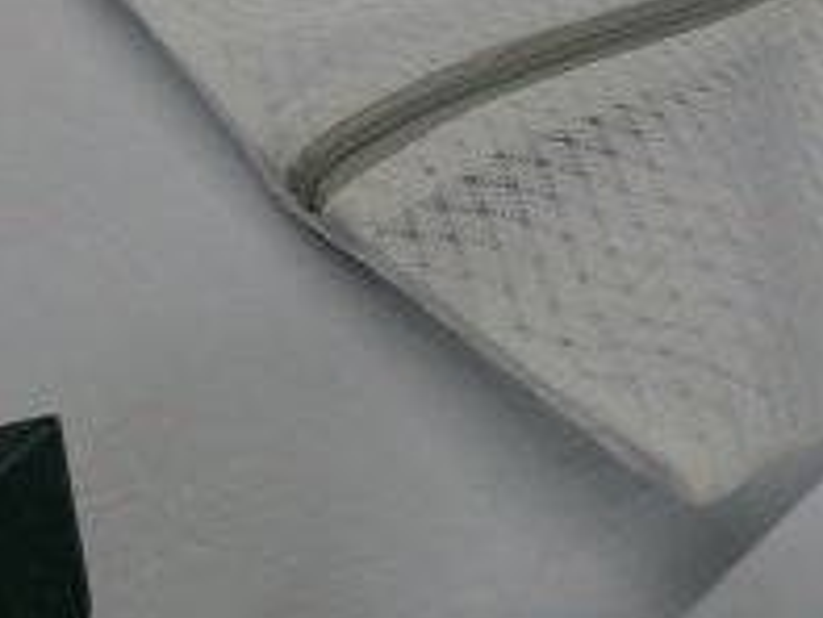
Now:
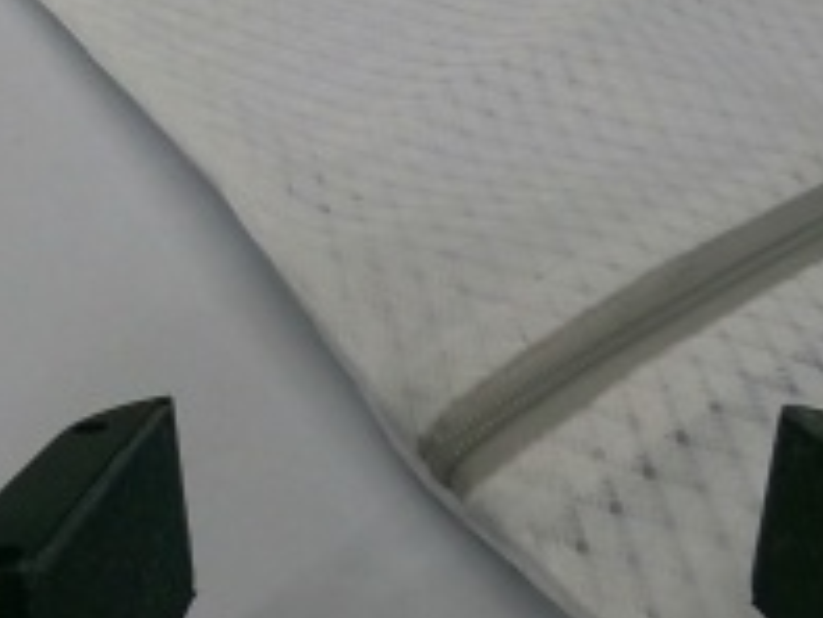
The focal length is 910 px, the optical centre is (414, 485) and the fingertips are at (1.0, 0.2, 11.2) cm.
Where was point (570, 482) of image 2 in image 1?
[406, 189]
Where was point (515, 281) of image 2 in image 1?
[371, 56]
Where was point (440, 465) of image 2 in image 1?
[304, 190]
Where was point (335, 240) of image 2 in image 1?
[228, 35]
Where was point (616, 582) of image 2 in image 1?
[439, 256]
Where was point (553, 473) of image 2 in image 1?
[391, 183]
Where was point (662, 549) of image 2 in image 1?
[477, 230]
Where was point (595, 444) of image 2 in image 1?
[428, 162]
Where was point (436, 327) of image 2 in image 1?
[303, 88]
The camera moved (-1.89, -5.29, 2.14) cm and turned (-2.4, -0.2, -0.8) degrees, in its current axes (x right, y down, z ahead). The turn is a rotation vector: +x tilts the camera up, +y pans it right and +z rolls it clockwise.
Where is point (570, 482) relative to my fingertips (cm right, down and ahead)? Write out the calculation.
Same point in image 1: (406, 189)
Lens distortion: small
With the camera's turn undone = (406, 189) rotated by (2.4, 0.2, 0.8) degrees = (414, 146)
Disparity in y = 146 - 482 = -336 px
Pixels from centre = 146 - 485 = -339 px
Depth = (focal length · move down - pixels from centre · move ahead) / disparity = (910 · (-5.29) - (-339) · 2.14) / (-336) = (-4813.9 - (-725.46)) / (-336) = -4088.44 / (-336) = 12.2 cm
Right of the camera = (x - centre x) · depth / focal length = (570 - 414) · 12.2 / 910 = 2.1 cm
Down from the camera = (y - centre y) · depth / focal length = (482 - 485) · 12.2 / 910 = 0.0 cm
Offset = (right, down, depth) - fingertips = (2.1, 0.0, 12.2) - (1.0, 0.2, 11.2) = (1.1, -0.2, 1.0) cm
Between the fingers? maybe
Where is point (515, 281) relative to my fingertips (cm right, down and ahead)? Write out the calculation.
Same point in image 1: (371, 56)
Lens distortion: small
With the camera's turn undone = (371, 56) rotated by (2.4, 0.2, 0.8) degrees = (380, 8)
Disparity in y = 8 - 281 = -273 px
Pixels from centre = 8 - 485 = -477 px
Depth = (focal length · move down - pixels from centre · move ahead) / disparity = (910 · (-5.29) - (-477) · 2.14) / (-273) = (-4813.9 - (-1020.78)) / (-273) = -3793.12 / (-273) = 13.9 cm
Right of the camera = (x - centre x) · depth / focal length = (515 - 414) · 13.9 / 910 = 1.5 cm
Down from the camera = (y - centre y) · depth / focal length = (281 - 485) · 13.9 / 910 = -3.1 cm
Offset = (right, down, depth) - fingertips = (1.5, -3.1, 13.9) - (1.0, 0.2, 11.2) = (0.5, -3.3, 2.7) cm
Between the fingers? no
